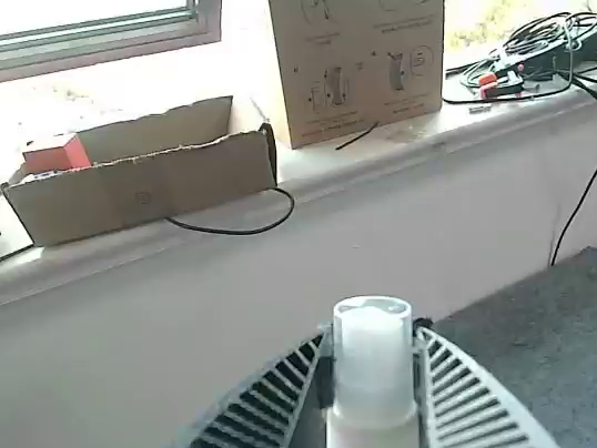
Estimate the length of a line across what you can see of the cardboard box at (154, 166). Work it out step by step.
Real size ≈ 19.2 cm
Edges: (10, 203), (268, 138)
Size in pixels = sqrt((268 - 10)^2 + (203 - 138)^2) = 266 px
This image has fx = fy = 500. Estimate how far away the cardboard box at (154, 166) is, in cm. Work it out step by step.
Depth = focal length * real size / size in pixels = 500 * 19.2 / 266 = 36.1 cm
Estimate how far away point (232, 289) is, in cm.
49.6
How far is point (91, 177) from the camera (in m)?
0.370
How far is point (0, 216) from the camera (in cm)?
40.9
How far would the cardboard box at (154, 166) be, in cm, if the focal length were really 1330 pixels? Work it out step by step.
Depth = focal length * real size / size in pixels = 1330 * 19.2 / 266 = 96.0 cm
